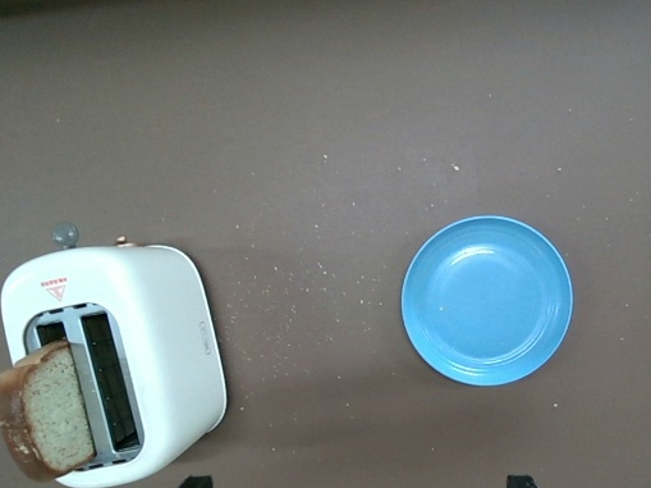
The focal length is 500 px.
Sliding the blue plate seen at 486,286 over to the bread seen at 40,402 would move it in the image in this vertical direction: down.
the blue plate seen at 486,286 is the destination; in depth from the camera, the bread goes farther
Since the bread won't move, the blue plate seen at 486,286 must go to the left in the image to meet it.
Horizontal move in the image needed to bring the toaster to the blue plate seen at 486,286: right.
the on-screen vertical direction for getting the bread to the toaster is up
